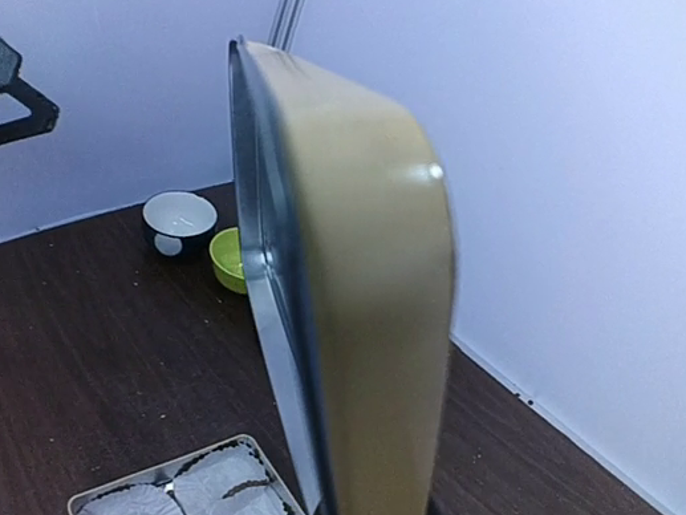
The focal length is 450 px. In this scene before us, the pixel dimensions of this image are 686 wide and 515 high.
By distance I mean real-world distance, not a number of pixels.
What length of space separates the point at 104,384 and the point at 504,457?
1.637ft

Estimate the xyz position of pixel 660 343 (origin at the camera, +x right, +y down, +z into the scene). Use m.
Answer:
(0.422, 0.115, 0.489)

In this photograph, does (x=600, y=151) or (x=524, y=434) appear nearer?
(x=600, y=151)

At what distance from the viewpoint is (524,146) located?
21.98 inches

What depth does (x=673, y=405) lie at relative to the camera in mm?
487

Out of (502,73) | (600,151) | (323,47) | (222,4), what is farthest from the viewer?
(323,47)

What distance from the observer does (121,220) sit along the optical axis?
65.8cm

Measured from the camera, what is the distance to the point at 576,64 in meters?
0.479

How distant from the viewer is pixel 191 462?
385 millimetres

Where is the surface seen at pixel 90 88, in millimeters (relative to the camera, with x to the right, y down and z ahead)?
(-383, -253, 575)

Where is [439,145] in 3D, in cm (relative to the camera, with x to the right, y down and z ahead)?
(14.2, -16.6, 64.2)

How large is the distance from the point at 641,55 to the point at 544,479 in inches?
21.94

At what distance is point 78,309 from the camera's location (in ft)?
1.656

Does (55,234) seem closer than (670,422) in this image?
No

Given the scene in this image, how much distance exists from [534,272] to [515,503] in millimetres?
315

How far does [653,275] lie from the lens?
48.1 centimetres

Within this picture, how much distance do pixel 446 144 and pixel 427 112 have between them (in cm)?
5.7

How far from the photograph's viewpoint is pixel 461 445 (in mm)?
523

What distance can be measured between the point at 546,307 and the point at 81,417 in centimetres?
60.5

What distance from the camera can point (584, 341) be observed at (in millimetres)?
564

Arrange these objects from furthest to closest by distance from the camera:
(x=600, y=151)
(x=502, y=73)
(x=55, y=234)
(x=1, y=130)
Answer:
(x=55, y=234) → (x=502, y=73) → (x=600, y=151) → (x=1, y=130)

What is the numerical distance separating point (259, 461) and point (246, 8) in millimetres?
694
